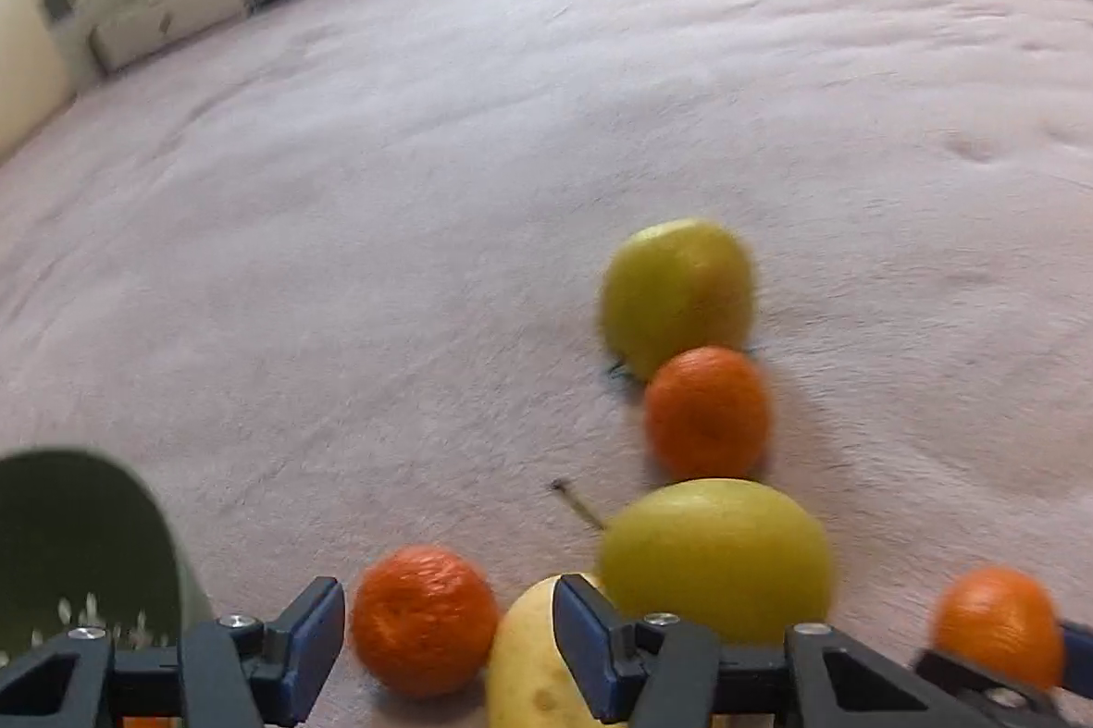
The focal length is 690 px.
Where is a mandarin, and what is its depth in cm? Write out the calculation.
Pixel: (425, 622)
Edge pixels: (390, 693), (455, 553)
Span in the image = sqrt((455 - 390)^2 + (693 - 553)^2) = 154 px
Real span: about 4.7 cm
Distance = focal length * real span / span in the image = 690 * 4.7 / 154 = 21.1 cm
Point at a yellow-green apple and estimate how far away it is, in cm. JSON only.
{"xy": [676, 298], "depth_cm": 23.8}
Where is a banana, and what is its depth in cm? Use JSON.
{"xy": [540, 698], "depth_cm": 17.1}
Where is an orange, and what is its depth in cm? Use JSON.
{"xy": [996, 624], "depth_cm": 12.6}
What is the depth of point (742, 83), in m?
0.43
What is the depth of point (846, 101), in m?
0.38
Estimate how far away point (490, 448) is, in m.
0.27
